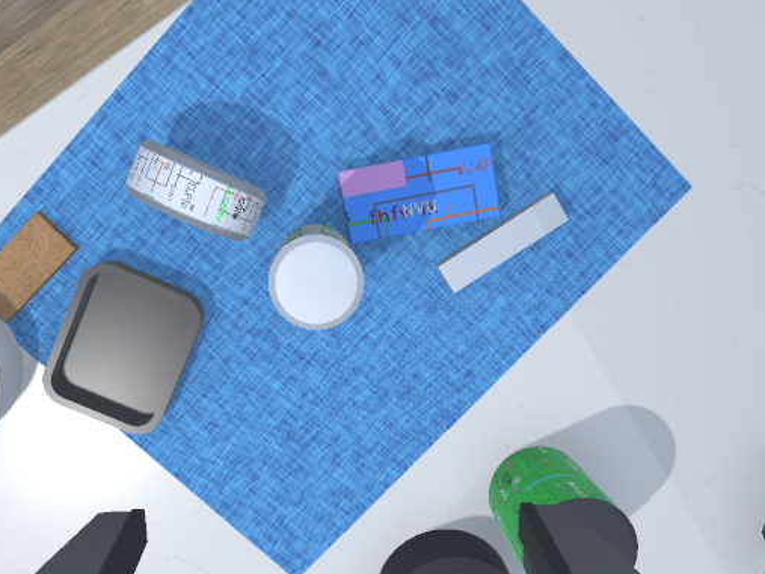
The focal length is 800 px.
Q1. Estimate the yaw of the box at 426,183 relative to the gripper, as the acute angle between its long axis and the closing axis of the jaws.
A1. 10 deg

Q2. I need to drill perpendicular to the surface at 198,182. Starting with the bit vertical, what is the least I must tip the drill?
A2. 6 deg

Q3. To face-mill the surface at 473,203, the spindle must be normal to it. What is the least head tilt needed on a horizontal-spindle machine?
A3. 90 deg

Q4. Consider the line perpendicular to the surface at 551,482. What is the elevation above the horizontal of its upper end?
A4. 0 deg

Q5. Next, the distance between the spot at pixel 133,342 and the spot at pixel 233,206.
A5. 144 millimeters

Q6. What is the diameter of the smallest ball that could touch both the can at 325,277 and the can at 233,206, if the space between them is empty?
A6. 20 millimeters

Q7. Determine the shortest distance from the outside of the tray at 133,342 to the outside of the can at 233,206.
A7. 52 millimeters

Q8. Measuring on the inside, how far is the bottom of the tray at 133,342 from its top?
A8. 17 millimeters

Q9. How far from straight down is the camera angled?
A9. 9 deg

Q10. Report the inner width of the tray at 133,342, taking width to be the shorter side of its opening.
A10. 75 millimeters

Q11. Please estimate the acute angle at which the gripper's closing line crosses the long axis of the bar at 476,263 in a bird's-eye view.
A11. 32 deg

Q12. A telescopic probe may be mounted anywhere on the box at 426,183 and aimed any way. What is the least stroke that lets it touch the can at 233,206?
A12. 52 millimeters

